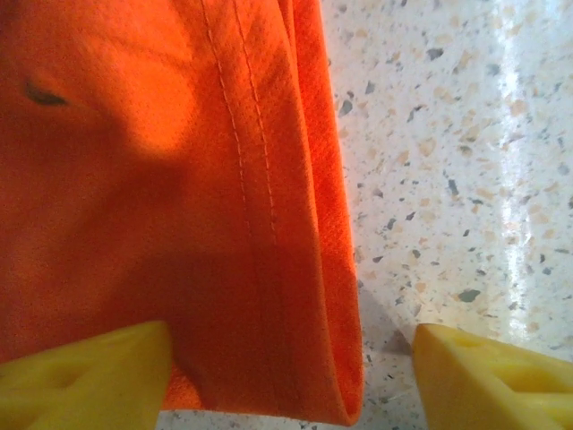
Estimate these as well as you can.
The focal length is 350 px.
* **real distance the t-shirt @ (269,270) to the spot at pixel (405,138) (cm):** 4.7
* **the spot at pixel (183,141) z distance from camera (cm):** 7.8
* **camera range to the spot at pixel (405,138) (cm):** 8.8
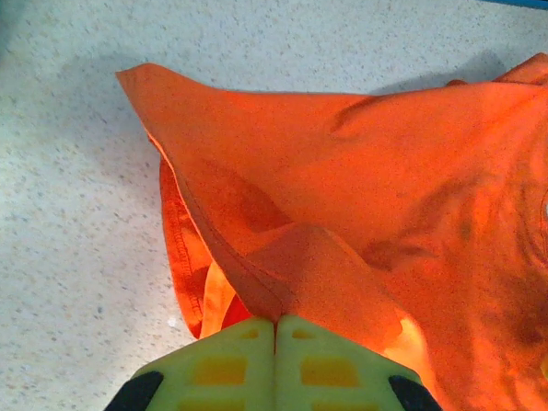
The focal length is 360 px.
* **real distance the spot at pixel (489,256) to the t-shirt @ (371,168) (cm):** 16.9
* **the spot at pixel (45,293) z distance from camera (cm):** 30.6
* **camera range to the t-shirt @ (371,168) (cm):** 40.1
